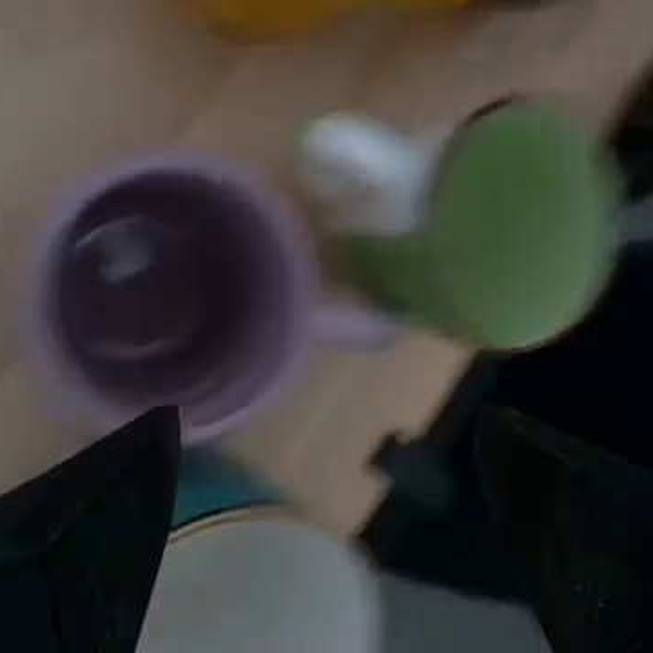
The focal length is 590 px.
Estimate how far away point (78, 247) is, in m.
0.157
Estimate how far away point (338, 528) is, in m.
0.325
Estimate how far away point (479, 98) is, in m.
0.316
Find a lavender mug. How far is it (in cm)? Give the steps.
Position in the image: (180, 316)
Opposite edges: (111, 170), (252, 416)
Apparent size = sqrt((252 - 111)^2 + (416 - 170)^2) = 284 px
Real size: about 8.0 cm
Distance from the camera = focal length * real size / apparent size = 590 * 8.0 / 284 = 16.6 cm
